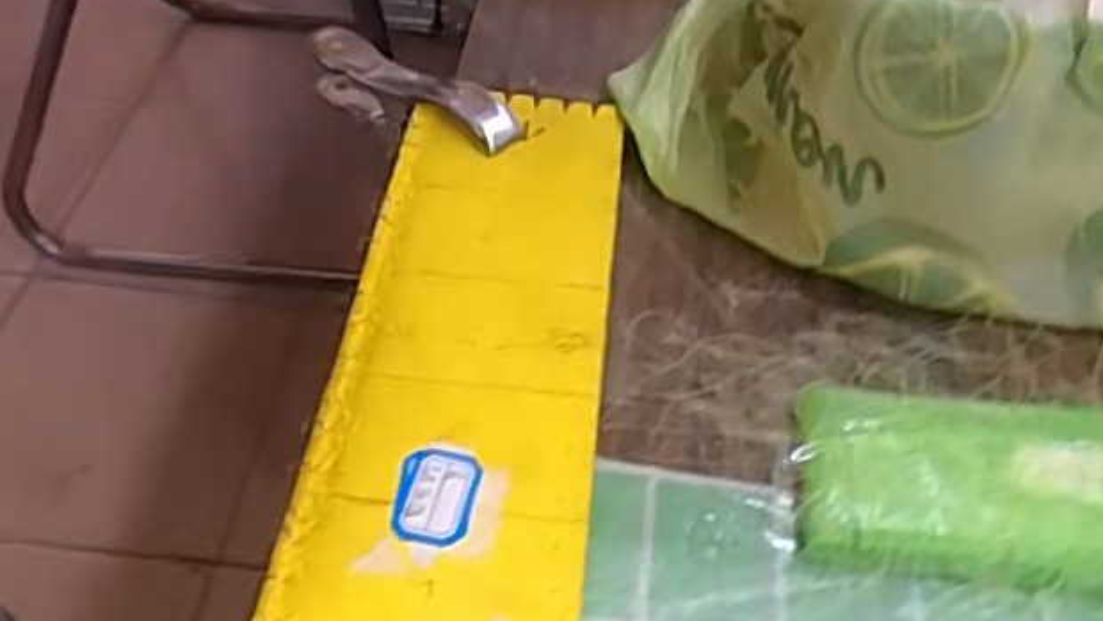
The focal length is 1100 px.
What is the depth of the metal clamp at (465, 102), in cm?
44.5
